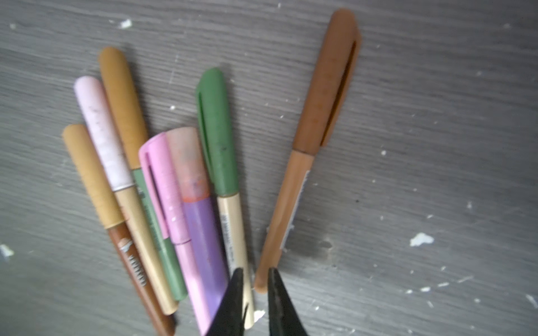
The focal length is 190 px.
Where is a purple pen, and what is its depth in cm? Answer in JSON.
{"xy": [183, 142], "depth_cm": 9.7}
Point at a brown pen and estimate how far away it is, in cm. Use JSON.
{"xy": [337, 58], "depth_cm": 8.0}
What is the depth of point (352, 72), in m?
0.090
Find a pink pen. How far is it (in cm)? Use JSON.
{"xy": [154, 153], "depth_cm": 9.6}
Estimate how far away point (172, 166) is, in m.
0.099
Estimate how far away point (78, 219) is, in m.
0.128
